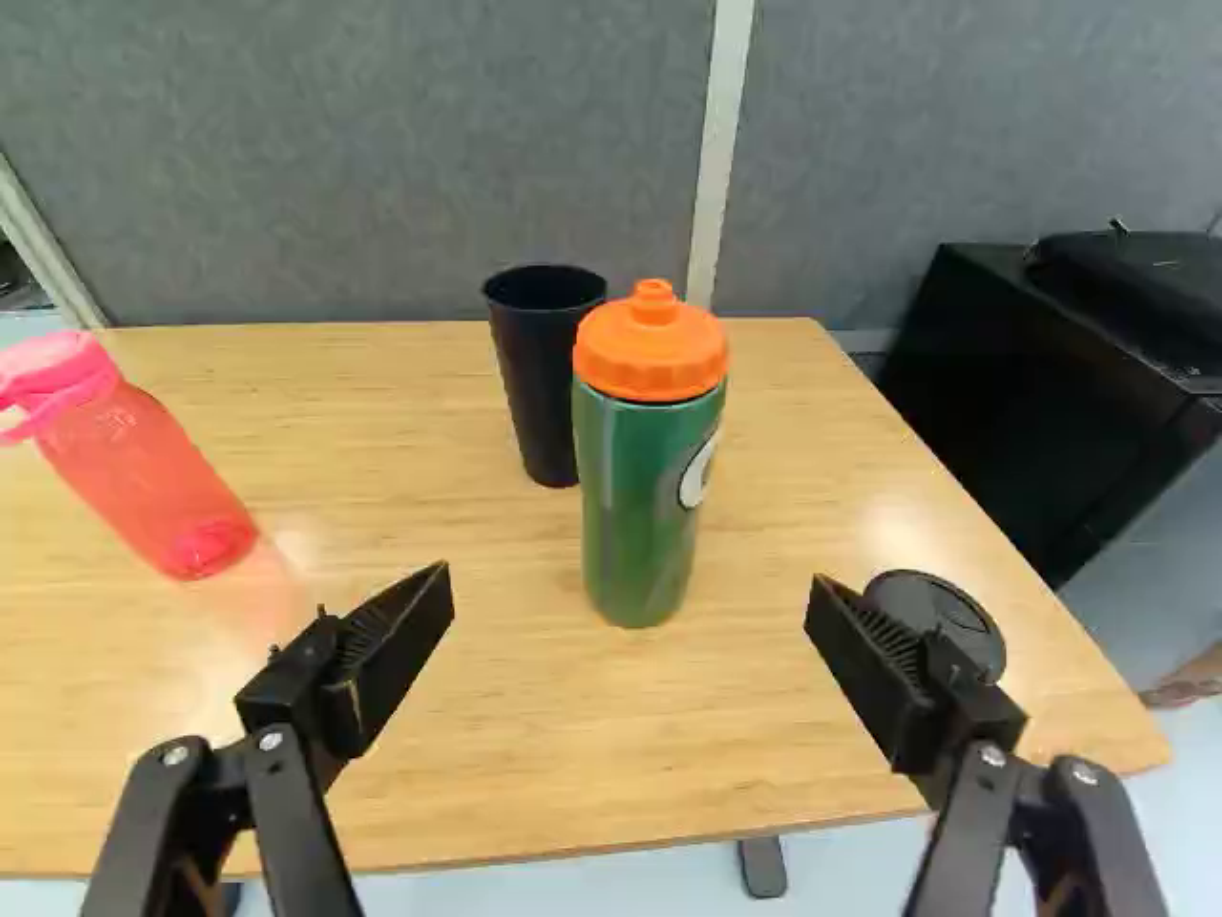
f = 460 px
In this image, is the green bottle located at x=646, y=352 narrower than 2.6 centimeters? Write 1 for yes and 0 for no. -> 0
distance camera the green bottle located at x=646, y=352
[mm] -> 176 millimeters.
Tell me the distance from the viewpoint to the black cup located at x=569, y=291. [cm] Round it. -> 34 centimeters.
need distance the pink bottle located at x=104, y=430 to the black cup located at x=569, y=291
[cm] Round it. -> 29 centimeters.
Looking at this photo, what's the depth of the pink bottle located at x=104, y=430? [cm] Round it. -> 24 centimeters.
